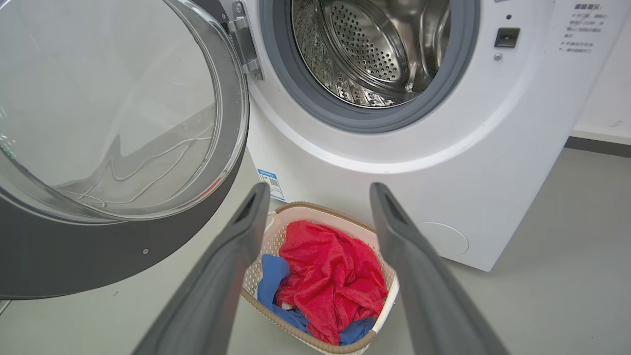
How far is the laundry basket at [322, 348] from where the picture was taken? Use a full sentence. Along the camera's viewing axis, the laundry basket at [322, 348] is 36.6 cm out.
At what distance from the camera does pixel [254, 332] appear? Use a full sentence. The picture puts pixel [254, 332] at a depth of 53.8 cm.
How far back from the lens is pixel [497, 300]? Use a full sentence. The range from the camera to pixel [497, 300] is 51.1 cm.
Give me the range from the camera to pixel [361, 80]. Use a full sentence. The range from the camera to pixel [361, 80] is 76.9 cm.
Distance of pixel [526, 100] relative to pixel [254, 332]? Use a full sentence. Going straight from pixel [254, 332] to pixel [526, 100] covers 62.3 cm.
Which sits closer to the camera, pixel [526, 100] or pixel [560, 302], in this frame? Use a full sentence. Of pixel [526, 100] and pixel [560, 302], the shallower in depth is pixel [526, 100].
At what distance from the camera does pixel [577, 323] appear? Use a full sentence. Pixel [577, 323] sits 45.5 cm from the camera.
